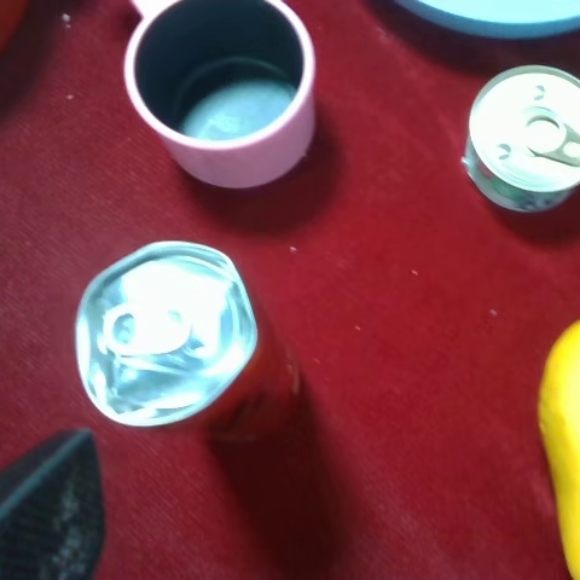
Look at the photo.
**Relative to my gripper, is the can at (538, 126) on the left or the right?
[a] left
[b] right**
b

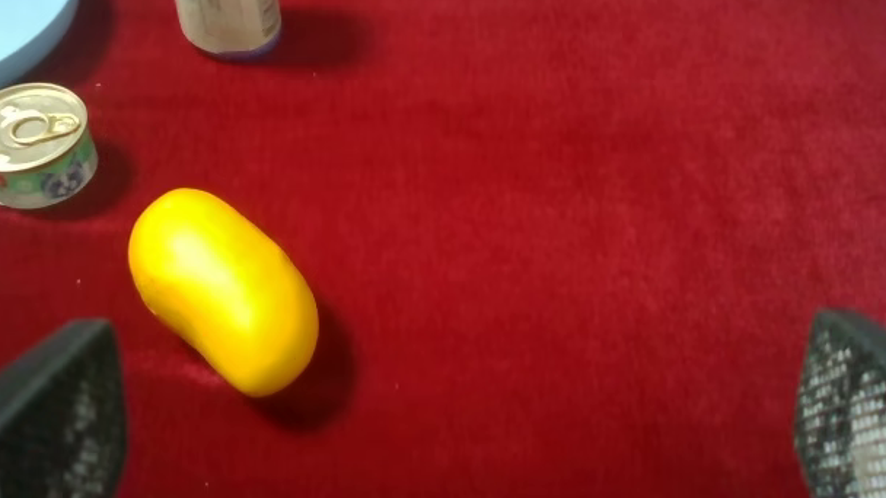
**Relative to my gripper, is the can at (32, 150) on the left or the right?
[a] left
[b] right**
a

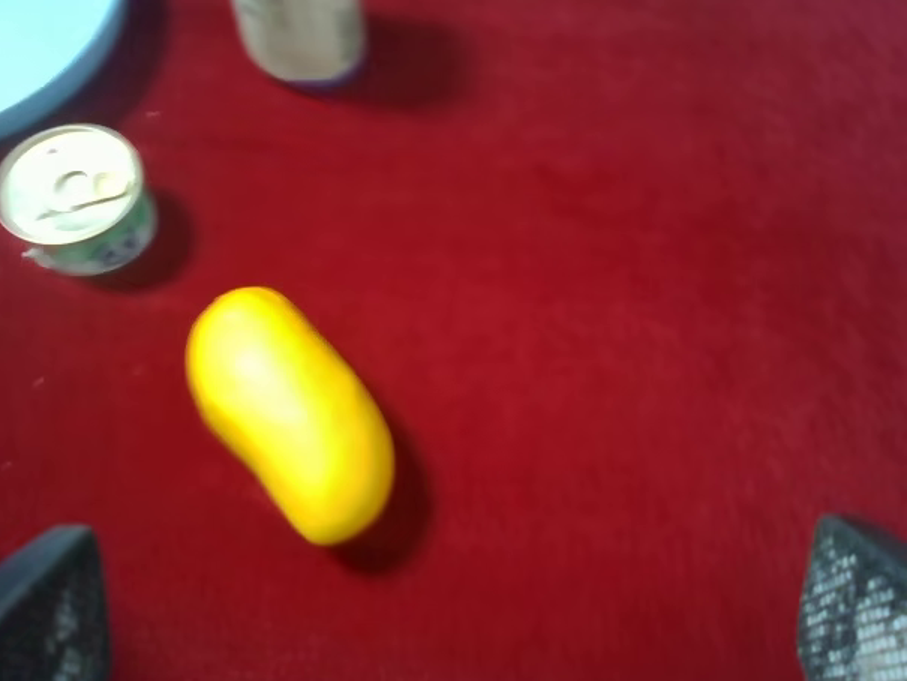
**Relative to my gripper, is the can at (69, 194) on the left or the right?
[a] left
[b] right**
a

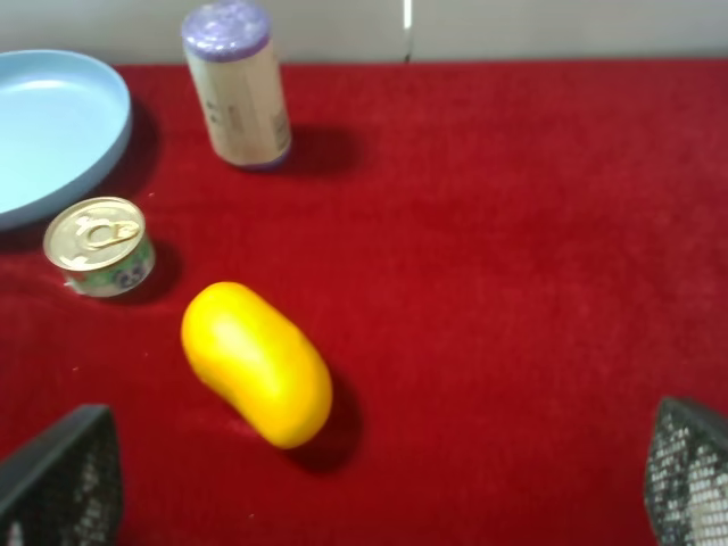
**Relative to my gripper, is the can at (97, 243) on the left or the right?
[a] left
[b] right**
a

